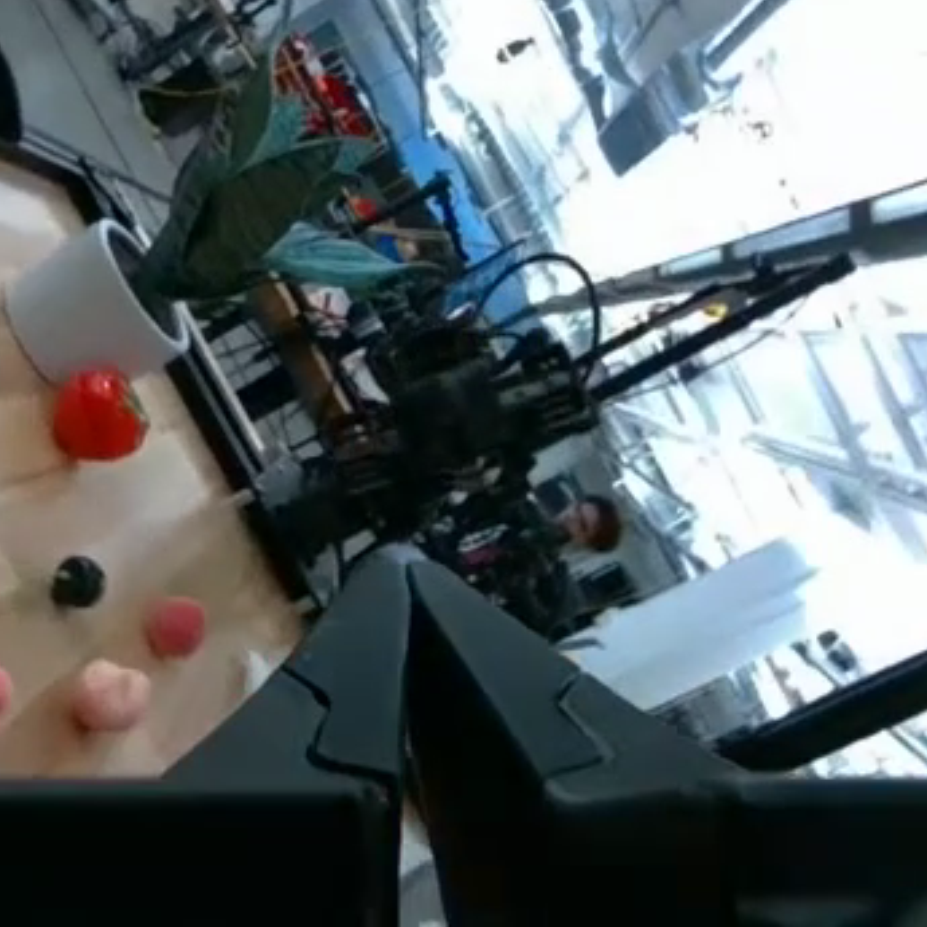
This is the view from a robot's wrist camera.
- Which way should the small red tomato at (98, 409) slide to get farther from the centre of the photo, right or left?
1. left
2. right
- 1.
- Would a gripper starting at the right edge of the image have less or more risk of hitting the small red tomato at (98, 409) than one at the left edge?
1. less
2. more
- 1.
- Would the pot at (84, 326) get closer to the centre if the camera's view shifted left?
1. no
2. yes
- 2.
